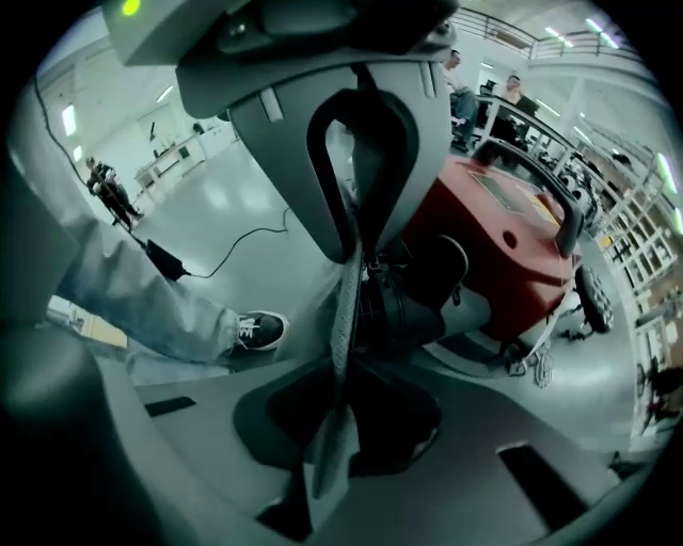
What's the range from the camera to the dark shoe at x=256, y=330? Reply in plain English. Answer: In camera coordinates, the dark shoe at x=256, y=330 has a depth of 408 millimeters.
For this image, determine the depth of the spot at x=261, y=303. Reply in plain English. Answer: From where the picture was taken, the spot at x=261, y=303 is about 501 millimeters away.
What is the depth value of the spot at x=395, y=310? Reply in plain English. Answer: From where the picture was taken, the spot at x=395, y=310 is about 100 millimeters away.
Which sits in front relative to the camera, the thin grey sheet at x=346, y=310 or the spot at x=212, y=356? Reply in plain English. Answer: From the camera's viewpoint, the closer of the thin grey sheet at x=346, y=310 and the spot at x=212, y=356 is the thin grey sheet at x=346, y=310.
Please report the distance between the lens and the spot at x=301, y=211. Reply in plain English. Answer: In this image, the depth of the spot at x=301, y=211 is roughly 73 millimeters.
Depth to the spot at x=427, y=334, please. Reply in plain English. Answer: Relative to the camera, the spot at x=427, y=334 sits at a depth of 102 millimeters.
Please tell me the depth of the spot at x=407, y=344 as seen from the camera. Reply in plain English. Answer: Along the camera's viewing axis, the spot at x=407, y=344 is 119 millimeters out.
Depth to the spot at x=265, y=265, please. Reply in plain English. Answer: Measured from the camera, the spot at x=265, y=265 is 577 millimeters away.
